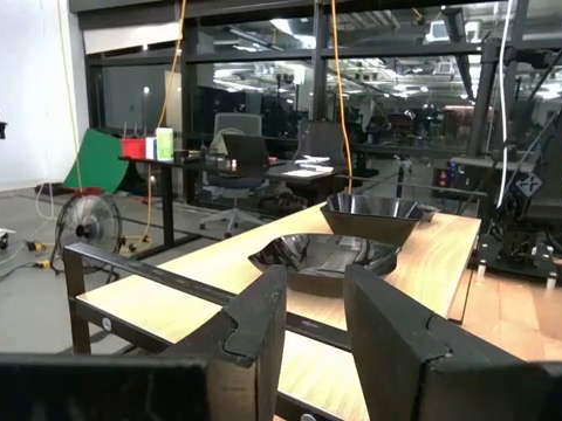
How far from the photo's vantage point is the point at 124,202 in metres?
4.230

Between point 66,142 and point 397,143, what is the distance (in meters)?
3.700

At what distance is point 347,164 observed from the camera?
2.779m

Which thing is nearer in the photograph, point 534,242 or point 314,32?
point 534,242

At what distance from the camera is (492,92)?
1.352 meters

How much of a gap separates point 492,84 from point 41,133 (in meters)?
4.390

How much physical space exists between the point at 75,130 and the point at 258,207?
2.630 m

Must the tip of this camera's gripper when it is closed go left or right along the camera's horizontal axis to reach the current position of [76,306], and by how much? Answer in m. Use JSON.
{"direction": "left", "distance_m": 0.235}

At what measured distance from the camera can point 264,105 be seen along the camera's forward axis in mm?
4046

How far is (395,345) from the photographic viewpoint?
69 millimetres

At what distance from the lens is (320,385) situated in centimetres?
30.7

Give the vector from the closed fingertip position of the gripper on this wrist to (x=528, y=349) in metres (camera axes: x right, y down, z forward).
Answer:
(0.291, 0.149, 0.345)

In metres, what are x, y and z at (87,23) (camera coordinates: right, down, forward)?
(-2.290, -2.206, 4.466)

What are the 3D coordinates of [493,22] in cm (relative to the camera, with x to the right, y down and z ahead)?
(184.8, -163.4, 327.7)

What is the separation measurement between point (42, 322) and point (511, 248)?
2223 mm

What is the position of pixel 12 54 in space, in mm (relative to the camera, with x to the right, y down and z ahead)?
(-2709, -1575, 3803)

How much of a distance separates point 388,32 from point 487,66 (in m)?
2.630

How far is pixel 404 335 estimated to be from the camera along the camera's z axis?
6.6 cm

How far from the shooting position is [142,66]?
4.451 metres

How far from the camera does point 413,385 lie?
6.2 centimetres

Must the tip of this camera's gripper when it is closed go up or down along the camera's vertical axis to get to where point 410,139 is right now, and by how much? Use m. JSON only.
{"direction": "up", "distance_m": 0.708}

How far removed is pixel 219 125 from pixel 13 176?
2299 mm

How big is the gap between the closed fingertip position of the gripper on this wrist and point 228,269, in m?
0.432

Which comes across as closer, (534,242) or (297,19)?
(534,242)

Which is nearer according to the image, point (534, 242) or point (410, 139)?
point (534, 242)
